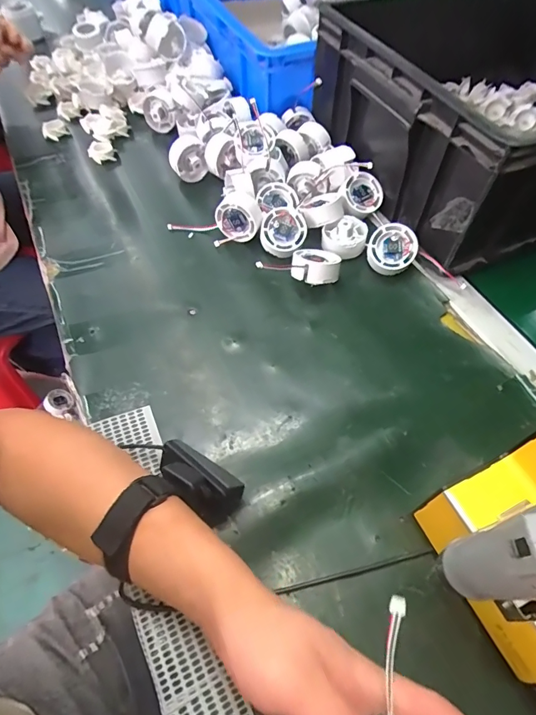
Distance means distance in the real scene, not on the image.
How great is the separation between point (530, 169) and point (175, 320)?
0.381m

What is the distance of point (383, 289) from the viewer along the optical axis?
1.609 ft

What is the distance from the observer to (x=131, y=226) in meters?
0.546

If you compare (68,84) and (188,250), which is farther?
(68,84)

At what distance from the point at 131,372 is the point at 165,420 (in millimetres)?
65

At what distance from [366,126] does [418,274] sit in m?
0.207

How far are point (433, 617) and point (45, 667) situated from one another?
0.388 metres

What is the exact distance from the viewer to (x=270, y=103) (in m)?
0.599

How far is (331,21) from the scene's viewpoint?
49.8cm

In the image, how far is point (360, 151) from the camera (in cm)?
55.5

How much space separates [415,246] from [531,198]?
0.123 meters

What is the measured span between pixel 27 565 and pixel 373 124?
3.887ft

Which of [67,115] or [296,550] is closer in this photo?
[296,550]

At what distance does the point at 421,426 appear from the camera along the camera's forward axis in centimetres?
39.0

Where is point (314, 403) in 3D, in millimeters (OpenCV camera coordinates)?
(45, 44, 397)

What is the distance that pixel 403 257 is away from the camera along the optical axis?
0.478m

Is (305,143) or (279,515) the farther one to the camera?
(305,143)

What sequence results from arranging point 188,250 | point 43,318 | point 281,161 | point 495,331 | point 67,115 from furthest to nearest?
1. point 43,318
2. point 67,115
3. point 281,161
4. point 188,250
5. point 495,331

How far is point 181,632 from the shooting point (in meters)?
0.295

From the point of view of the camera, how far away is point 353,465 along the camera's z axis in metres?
0.366

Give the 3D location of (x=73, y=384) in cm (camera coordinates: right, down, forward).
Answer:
(-19.5, 2.7, 41.5)

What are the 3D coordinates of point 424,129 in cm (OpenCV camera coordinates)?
(16.3, -23.8, 43.1)

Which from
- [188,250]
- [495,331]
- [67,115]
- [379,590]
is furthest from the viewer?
[67,115]
